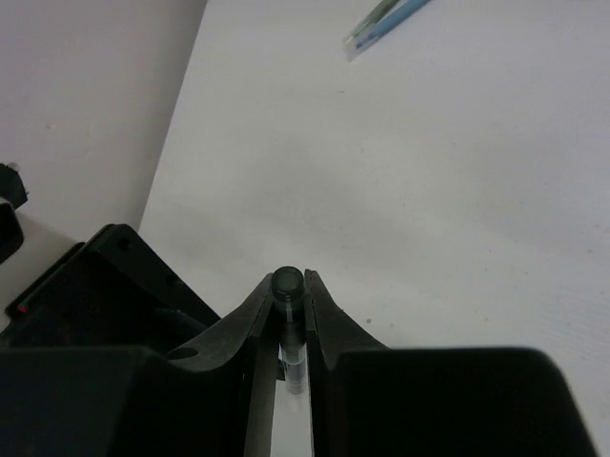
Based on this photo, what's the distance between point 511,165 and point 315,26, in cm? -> About 30.7 cm apart.
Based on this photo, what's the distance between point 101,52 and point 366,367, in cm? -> About 78.6 cm apart.
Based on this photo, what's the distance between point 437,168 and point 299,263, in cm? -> About 18.2 cm apart.
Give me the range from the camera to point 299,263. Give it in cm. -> Somewhere near 42.9 cm.
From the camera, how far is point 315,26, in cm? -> Around 46.7 cm.
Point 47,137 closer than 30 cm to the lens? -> No
